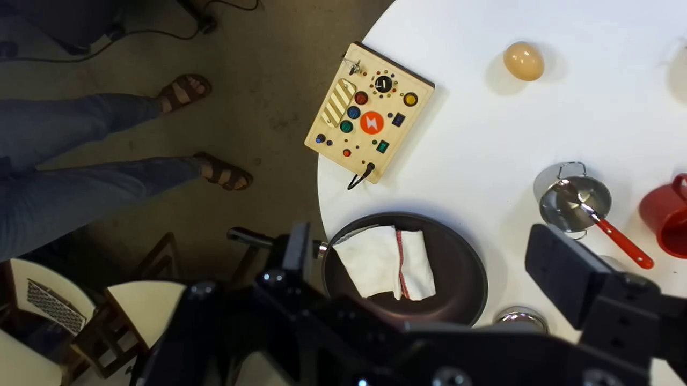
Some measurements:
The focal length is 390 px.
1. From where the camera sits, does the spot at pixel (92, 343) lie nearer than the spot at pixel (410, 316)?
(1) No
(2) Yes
1
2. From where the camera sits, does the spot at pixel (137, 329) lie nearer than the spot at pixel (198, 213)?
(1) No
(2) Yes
2
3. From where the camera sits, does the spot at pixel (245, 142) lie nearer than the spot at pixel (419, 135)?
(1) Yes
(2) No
2
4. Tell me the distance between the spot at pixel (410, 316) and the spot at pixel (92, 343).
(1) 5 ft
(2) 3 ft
2
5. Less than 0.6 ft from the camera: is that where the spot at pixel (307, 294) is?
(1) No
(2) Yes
2
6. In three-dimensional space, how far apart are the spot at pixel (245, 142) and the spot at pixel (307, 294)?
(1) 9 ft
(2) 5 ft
2
